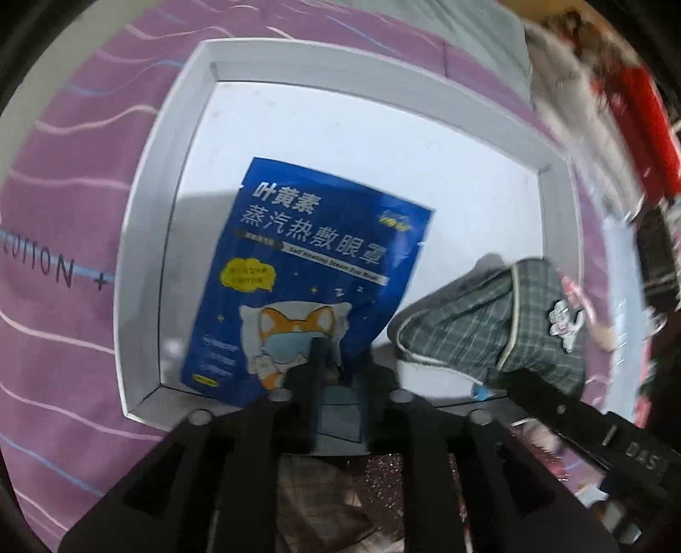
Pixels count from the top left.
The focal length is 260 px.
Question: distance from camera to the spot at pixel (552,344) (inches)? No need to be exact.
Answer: 4

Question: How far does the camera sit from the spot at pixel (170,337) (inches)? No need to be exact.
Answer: 4

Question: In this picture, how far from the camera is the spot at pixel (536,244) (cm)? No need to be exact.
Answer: 16

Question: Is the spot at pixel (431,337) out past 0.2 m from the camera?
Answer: no

